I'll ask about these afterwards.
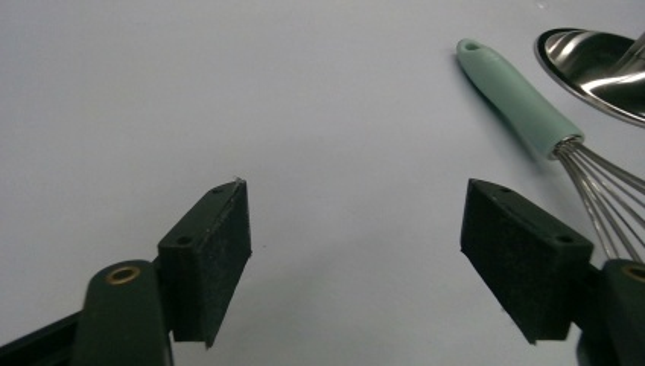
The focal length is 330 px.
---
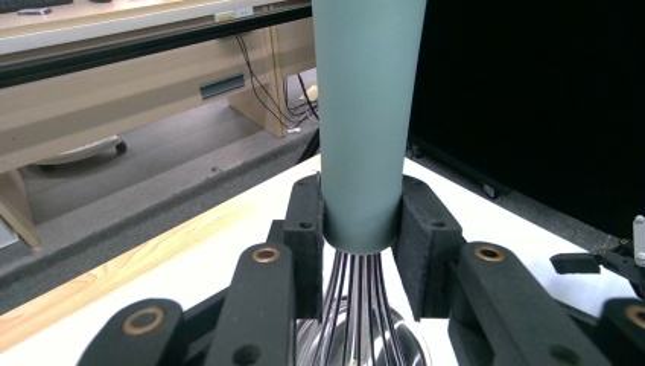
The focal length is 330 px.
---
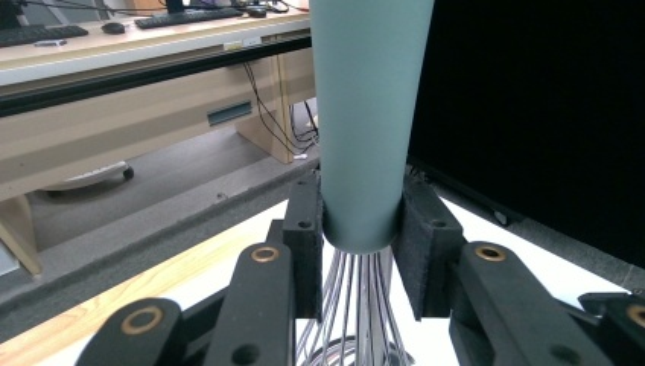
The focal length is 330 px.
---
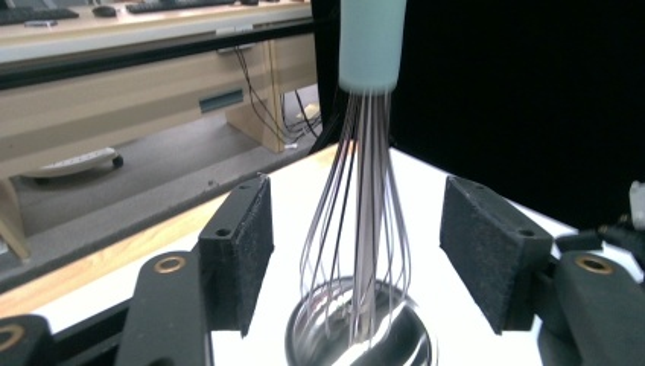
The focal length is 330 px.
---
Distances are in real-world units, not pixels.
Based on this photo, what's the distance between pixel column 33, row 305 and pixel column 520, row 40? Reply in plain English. ~113.8cm
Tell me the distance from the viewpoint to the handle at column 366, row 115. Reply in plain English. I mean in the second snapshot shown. The handle at column 366, row 115 sits about 7.9cm away.
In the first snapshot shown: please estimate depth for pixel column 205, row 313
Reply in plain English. I'd estimate 6.8cm.
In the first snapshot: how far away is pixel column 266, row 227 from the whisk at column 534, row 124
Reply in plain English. approx 16.5cm
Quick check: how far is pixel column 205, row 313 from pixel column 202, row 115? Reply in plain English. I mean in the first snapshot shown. 14.9cm or so.
